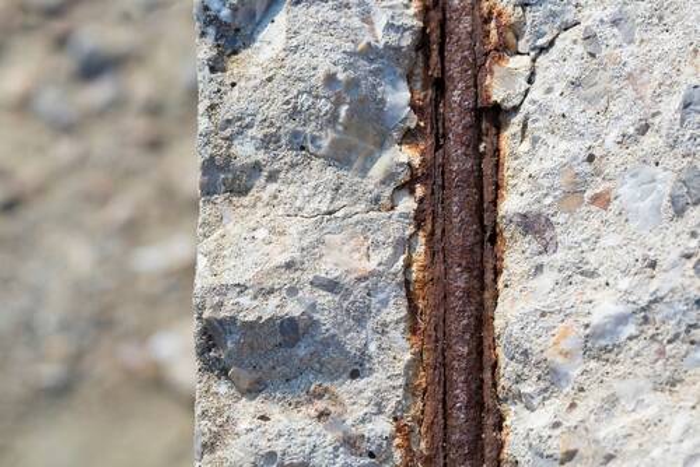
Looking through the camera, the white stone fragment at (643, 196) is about 22 inches away.
